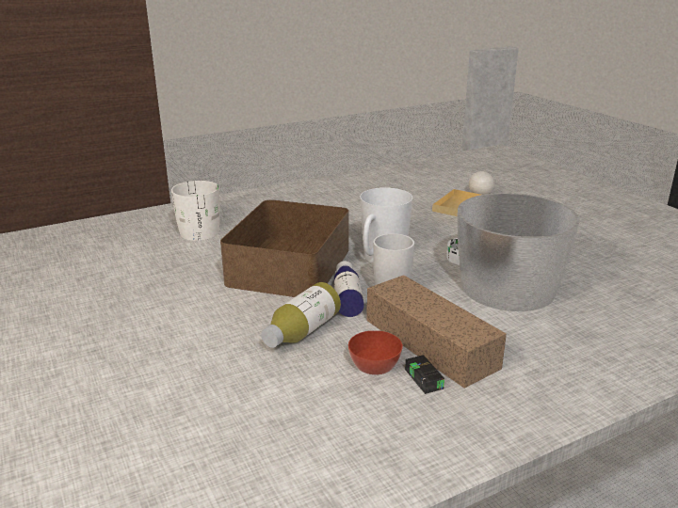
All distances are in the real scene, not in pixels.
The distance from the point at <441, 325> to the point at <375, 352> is 4.1 inches.
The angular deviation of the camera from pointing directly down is 64 degrees.
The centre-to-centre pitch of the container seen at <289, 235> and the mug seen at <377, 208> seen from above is 7.1 inches.
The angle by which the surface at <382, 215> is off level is 87 degrees.
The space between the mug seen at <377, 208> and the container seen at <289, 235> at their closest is 1.0 inches.
